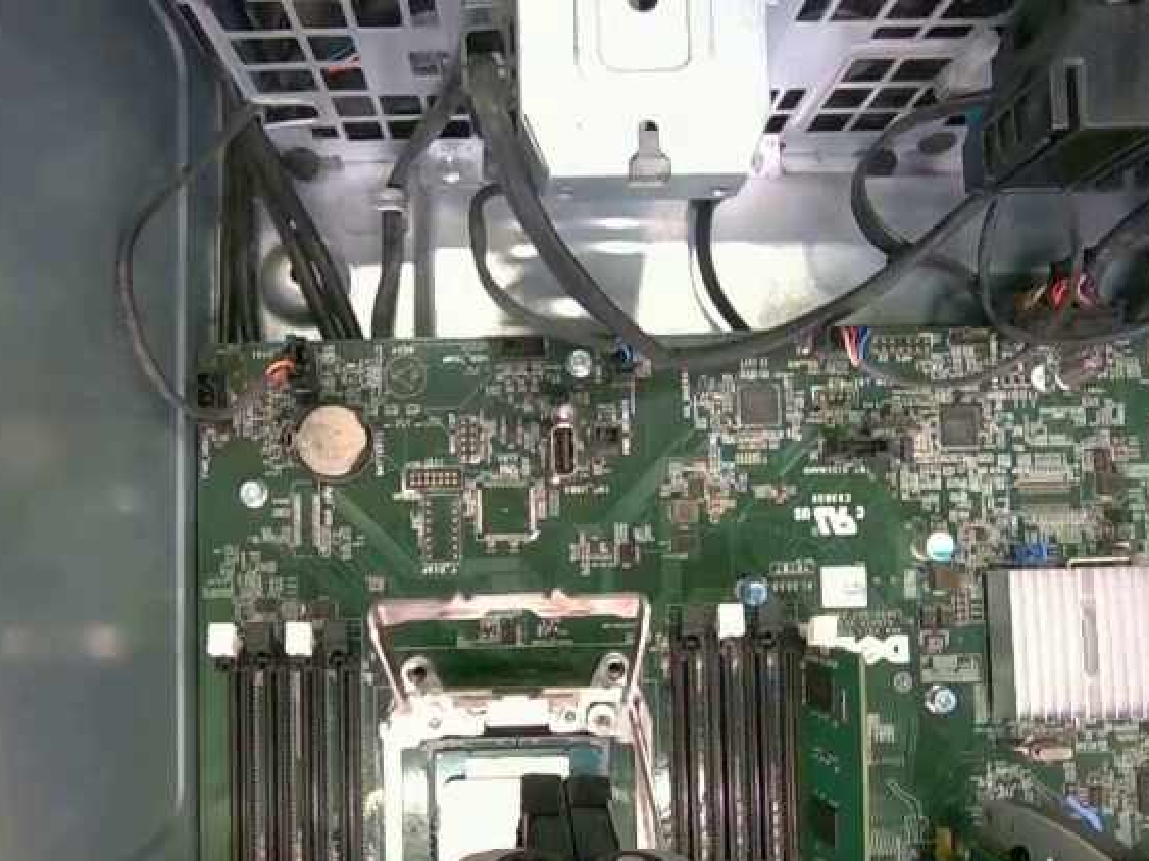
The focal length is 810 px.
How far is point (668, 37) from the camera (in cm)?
15.6
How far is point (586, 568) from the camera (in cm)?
23.1
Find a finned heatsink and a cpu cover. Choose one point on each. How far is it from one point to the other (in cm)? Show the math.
Finned heatsink: pixel (1076, 643), depth ≈ 21.9 cm
Cpu cover: pixel (515, 604), depth ≈ 22.8 cm
Offset in the image plane ≈ 15.3 cm
Depth offset = 22.8 - 21.9 = 0.9 cm
Straight-line distance = sqrt(offset in the image plane^2 + depth offset^2) = sqrt(15.3^2 + 0.9^2) = 15.3 cm
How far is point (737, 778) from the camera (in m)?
0.225
